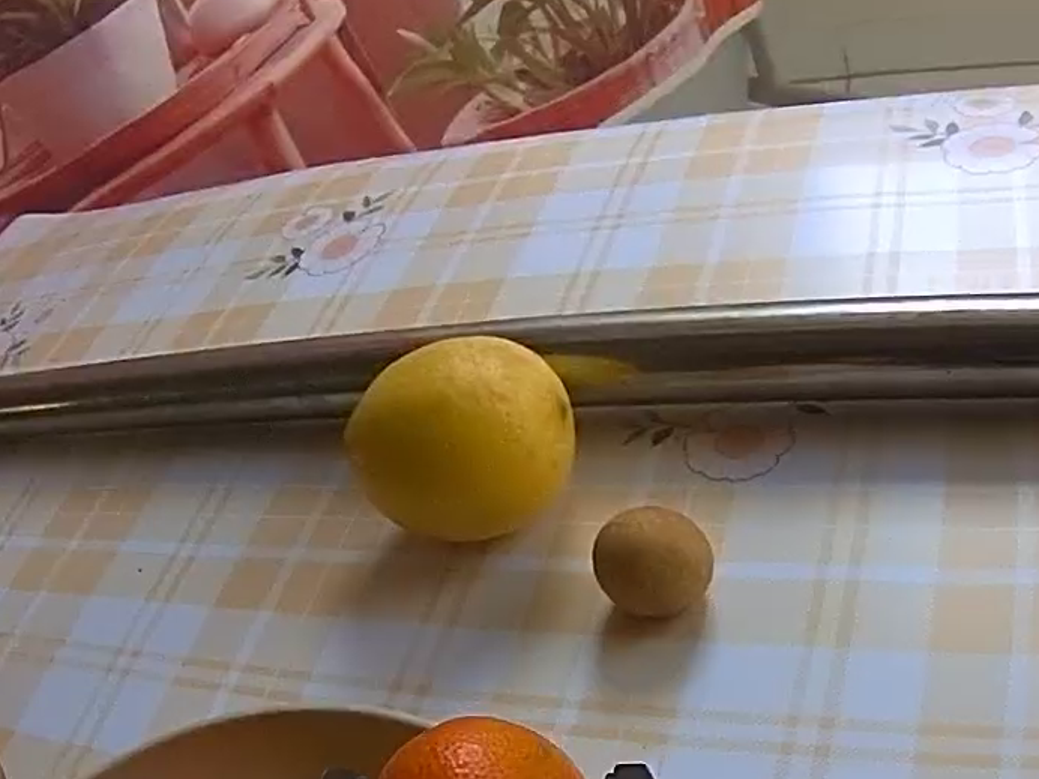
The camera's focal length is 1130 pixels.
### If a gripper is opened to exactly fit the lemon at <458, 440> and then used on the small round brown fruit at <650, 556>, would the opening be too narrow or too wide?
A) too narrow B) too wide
B

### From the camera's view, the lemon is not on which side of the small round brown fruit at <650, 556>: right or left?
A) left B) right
B

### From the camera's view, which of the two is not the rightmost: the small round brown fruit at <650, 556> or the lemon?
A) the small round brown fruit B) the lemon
B

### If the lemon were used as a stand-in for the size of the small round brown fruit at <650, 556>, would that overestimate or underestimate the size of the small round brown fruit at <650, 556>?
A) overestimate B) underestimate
A

